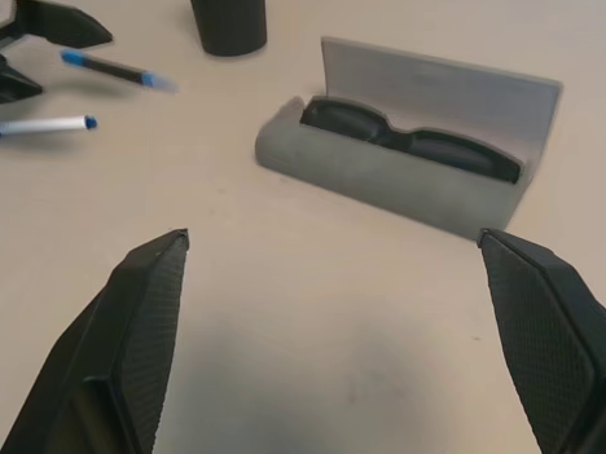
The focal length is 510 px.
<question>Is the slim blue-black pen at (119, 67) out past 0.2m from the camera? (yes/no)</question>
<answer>yes</answer>
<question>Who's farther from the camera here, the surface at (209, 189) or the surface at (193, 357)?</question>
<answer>the surface at (209, 189)</answer>
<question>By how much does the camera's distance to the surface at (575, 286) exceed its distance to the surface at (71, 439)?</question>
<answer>about 0.021m</answer>
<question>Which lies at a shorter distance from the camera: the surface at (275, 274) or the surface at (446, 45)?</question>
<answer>the surface at (275, 274)</answer>
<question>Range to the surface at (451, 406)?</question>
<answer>about 0.220m</answer>
